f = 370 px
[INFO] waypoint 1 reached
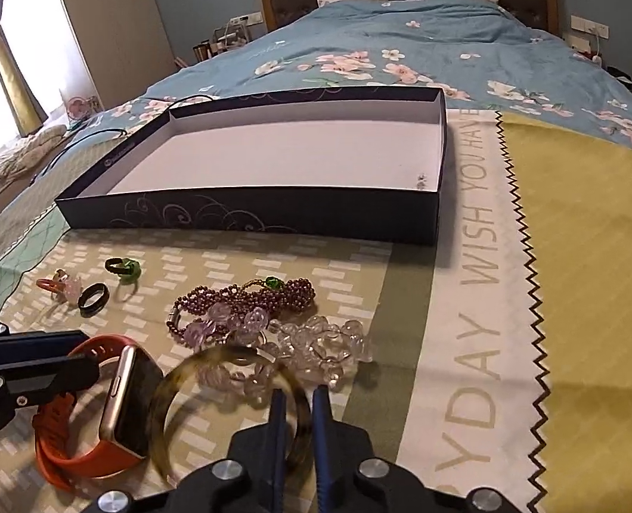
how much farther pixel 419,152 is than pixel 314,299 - 9.4 cm
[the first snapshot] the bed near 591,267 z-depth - 15.4 cm
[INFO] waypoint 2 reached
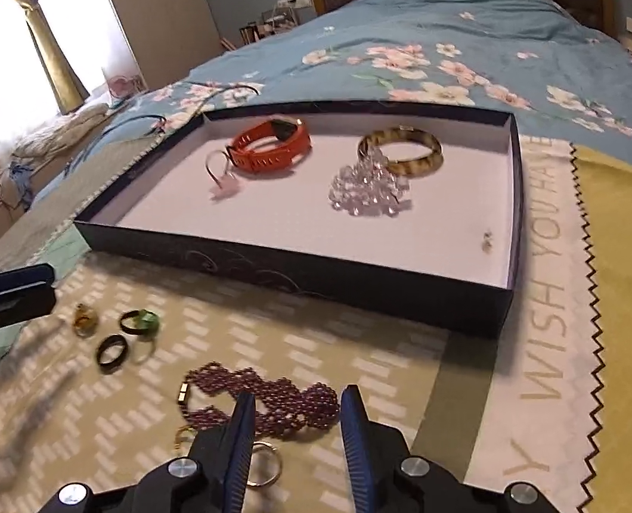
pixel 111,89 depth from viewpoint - 214.2 cm
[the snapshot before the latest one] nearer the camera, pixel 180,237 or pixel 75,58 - pixel 180,237
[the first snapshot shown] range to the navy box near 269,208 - 19.8 cm
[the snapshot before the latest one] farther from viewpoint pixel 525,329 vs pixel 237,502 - pixel 525,329
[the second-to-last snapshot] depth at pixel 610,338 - 12.1 cm
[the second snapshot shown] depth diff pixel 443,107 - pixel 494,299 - 13.4 cm
